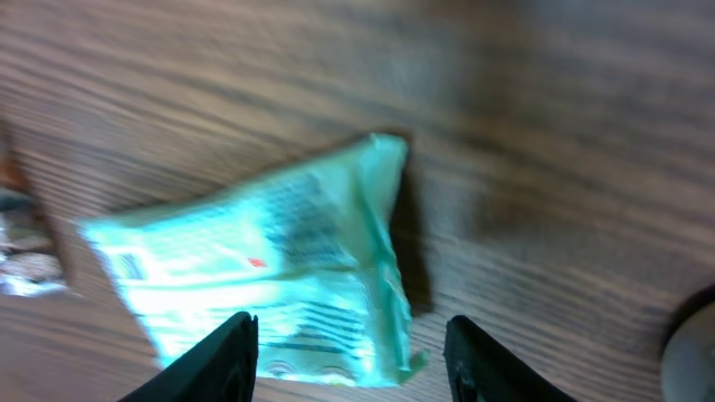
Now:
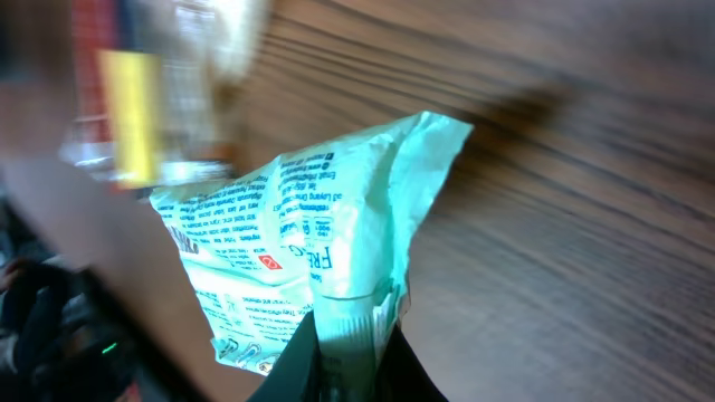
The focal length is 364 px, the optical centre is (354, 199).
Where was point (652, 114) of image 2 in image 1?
[495, 70]
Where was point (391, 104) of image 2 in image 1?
[225, 83]
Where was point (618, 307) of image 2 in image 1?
[490, 266]
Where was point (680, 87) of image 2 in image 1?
[514, 41]
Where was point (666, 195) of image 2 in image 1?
[516, 152]
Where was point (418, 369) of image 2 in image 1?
on the gripper
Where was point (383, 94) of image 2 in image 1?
[213, 72]
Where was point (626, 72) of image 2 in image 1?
[465, 27]
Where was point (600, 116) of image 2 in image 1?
[448, 77]
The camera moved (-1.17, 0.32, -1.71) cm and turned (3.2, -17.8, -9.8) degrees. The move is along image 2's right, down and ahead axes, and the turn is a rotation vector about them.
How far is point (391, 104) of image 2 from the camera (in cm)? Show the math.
In image 1: (225, 83)
Lens distortion: small
Corrected for the turn = (225, 83) rotated by (-3.2, 17.8, 9.8) degrees = (362, 101)
Shift in x = 362 - 391 = -29 px
Pixels from centre = 362 - 354 = 8 px
Depth = (focal length * move right - pixels from centre * move ahead) / shift = (364 * (-1.17) - 8 * (-1.71)) / (-29) = (-425.88 - (-13.68)) / (-29) = -412.2 / (-29) = 14.2 cm
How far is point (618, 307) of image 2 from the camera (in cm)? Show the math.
In image 1: (490, 266)
Lens distortion: small
Corrected for the turn = (490, 266) rotated by (-3.2, 17.8, 9.8) degrees = (625, 340)
Shift in y = 340 - 307 = 33 px
Pixels from centre = 340 - 199 = 141 px
Depth = (focal length * move down - pixels from centre * move ahead) / shift = (364 * 0.32 - 141 * (-1.71)) / 33 = (116.48 - (-241.11)) / 33 = 357.59 / 33 = 10.8 cm
